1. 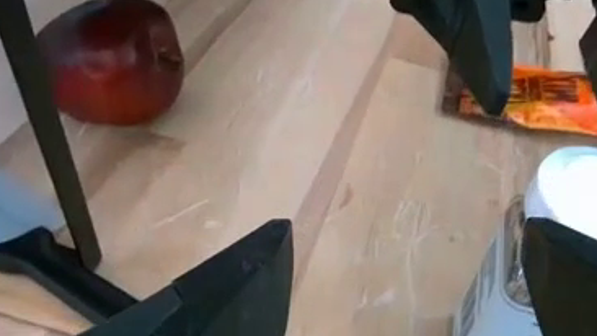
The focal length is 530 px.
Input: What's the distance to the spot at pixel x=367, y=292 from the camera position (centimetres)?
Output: 23.9
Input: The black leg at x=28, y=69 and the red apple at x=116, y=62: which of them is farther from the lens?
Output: red apple
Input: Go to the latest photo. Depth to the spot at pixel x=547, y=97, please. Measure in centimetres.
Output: 33.8
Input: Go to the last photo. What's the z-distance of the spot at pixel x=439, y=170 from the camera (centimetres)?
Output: 30.0
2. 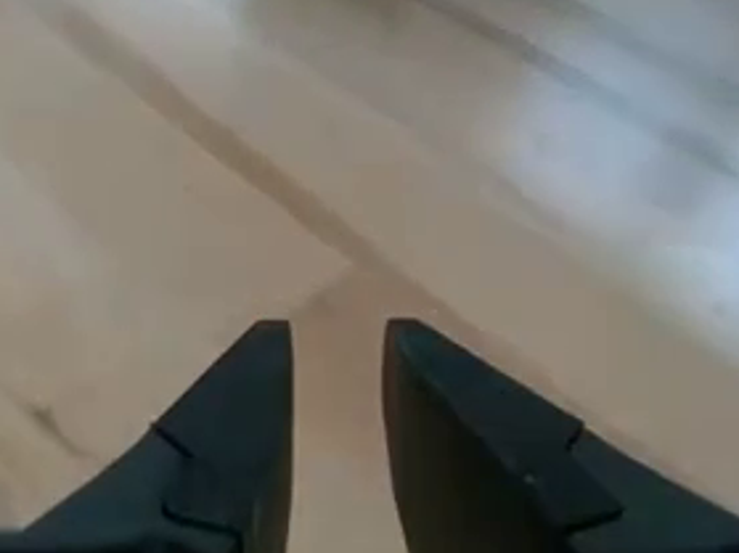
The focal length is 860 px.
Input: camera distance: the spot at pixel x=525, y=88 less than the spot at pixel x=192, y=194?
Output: no
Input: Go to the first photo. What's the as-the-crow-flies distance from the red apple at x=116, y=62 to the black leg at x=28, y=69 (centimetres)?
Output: 10.4
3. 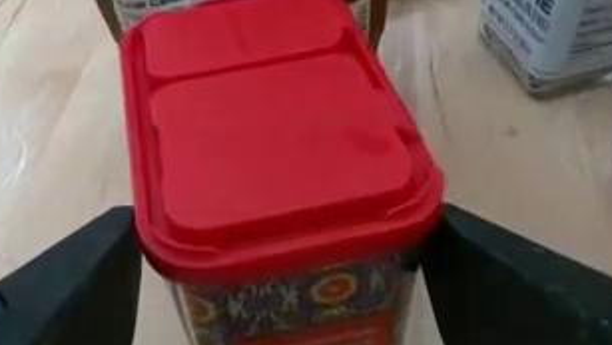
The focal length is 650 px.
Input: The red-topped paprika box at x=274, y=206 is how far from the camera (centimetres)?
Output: 8.9
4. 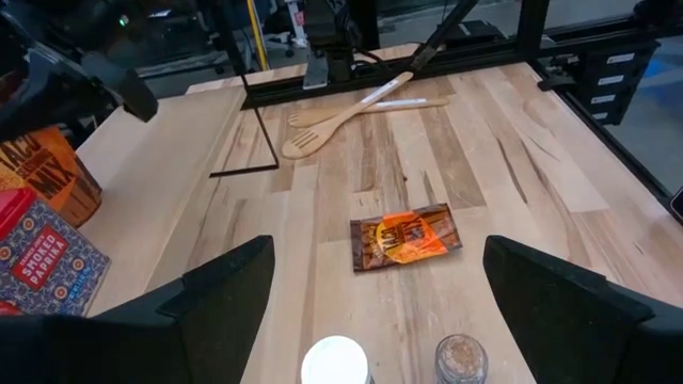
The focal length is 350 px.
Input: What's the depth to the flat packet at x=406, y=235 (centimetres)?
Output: 40.7
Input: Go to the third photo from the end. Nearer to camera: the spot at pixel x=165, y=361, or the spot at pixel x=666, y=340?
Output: spot at pixel x=165, y=361
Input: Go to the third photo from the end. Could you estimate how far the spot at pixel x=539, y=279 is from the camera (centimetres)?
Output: 21.7
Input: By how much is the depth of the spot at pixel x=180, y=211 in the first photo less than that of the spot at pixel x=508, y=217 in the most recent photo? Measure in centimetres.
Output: 15.1
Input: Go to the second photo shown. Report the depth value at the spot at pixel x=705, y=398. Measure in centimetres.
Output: 20.1
